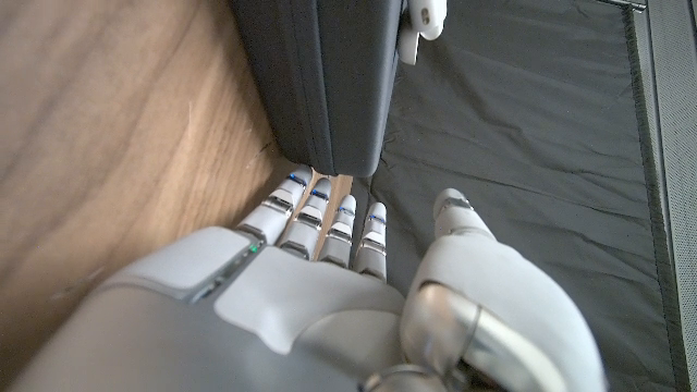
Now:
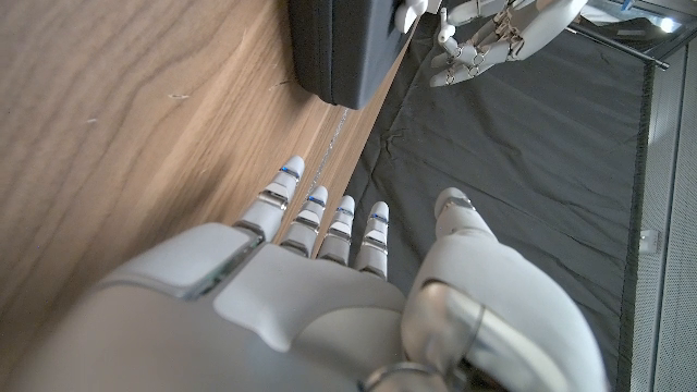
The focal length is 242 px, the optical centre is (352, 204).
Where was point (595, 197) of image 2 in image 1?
[604, 159]
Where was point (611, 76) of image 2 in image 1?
[592, 29]
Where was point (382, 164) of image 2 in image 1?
[380, 176]
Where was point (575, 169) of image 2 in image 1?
[578, 134]
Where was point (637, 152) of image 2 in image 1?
[635, 103]
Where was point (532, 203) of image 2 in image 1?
[543, 180]
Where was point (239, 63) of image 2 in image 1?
[194, 159]
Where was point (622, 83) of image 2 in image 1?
[604, 33]
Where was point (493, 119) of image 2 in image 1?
[485, 100]
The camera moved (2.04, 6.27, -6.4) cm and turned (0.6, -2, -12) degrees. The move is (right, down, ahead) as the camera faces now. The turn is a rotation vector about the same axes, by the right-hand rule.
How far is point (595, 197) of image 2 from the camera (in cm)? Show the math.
In image 1: (604, 159)
Lens distortion: small
With the camera's turn undone = (604, 159) rotated by (-0.6, 2, 12) degrees = (626, 216)
Shift in x = 626 - 595 = 31 px
Pixels from centre = 626 - 352 = 274 px
Depth = (focal length * move right - pixels from centre * move ahead) / shift = (242 * 2.04 - 274 * (-6.4)) / 31 = (493.68 - (-1753.6)) / 31 = 2247.28 / 31 = 72.5 cm
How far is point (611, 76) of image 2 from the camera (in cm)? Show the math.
In image 1: (592, 29)
Lens distortion: small, but non-square pixels can throw off triangulation
Depth ≈ 86.3 cm
